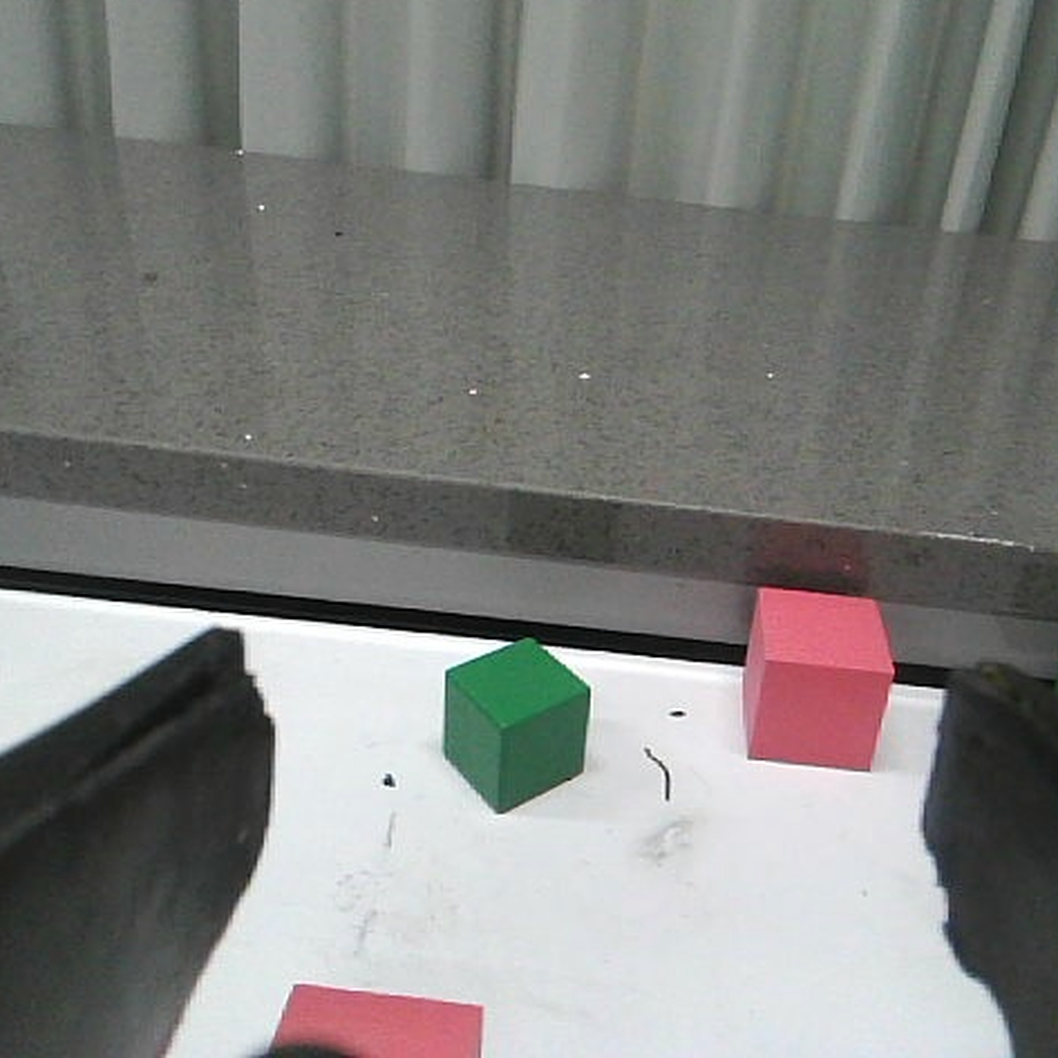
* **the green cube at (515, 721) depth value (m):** 0.467
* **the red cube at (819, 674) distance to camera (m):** 0.504
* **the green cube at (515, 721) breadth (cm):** 7.7
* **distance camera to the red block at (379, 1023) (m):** 0.326
